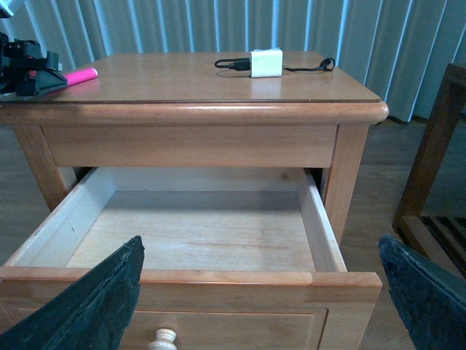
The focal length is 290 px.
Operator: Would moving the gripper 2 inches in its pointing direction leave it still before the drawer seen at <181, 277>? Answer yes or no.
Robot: Yes.
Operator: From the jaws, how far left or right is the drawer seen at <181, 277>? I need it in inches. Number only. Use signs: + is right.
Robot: -2.0
